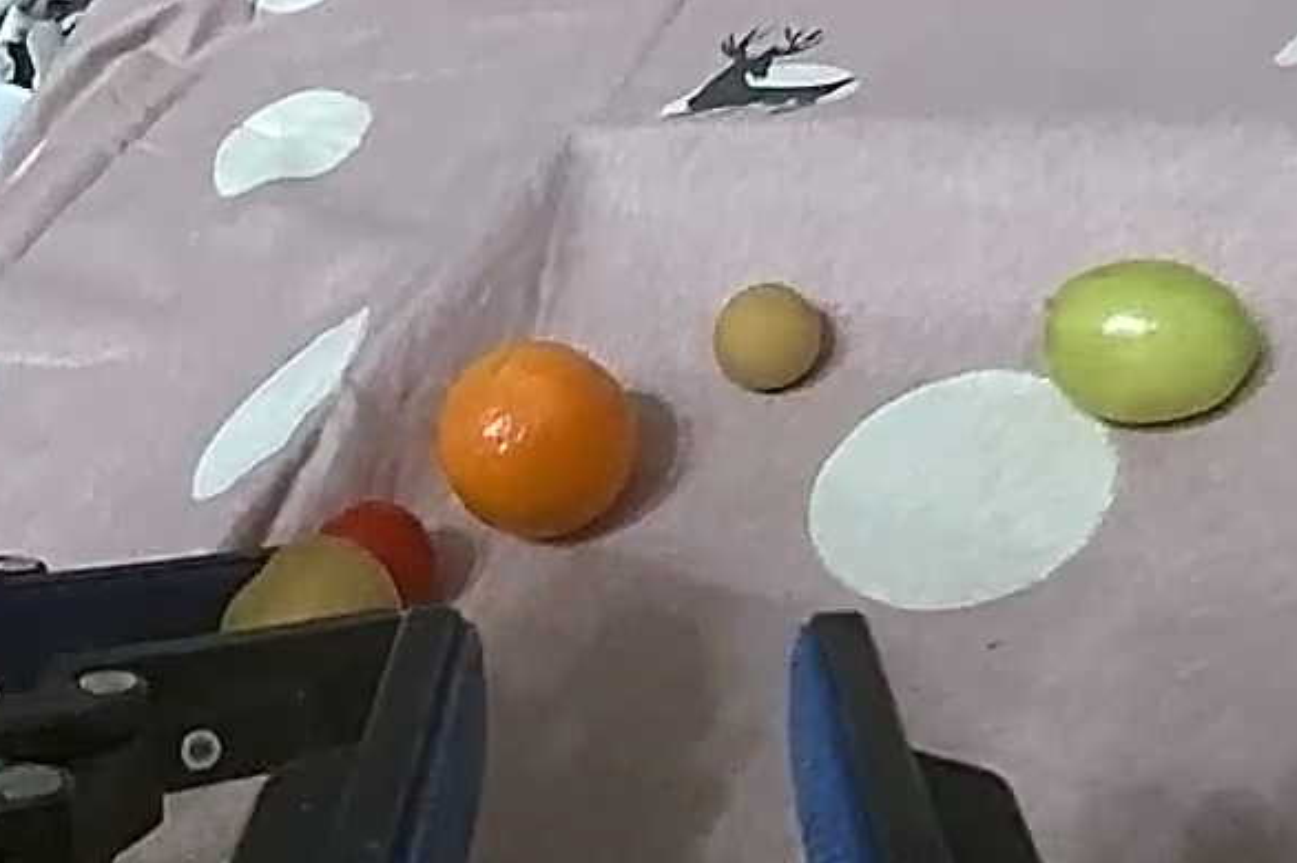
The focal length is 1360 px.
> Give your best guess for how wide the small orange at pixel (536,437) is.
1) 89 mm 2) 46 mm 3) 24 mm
2
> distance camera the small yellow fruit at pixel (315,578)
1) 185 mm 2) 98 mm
1
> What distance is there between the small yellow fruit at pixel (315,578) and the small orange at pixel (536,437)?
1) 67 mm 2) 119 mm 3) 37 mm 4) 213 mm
2
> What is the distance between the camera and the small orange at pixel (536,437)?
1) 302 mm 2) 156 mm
1
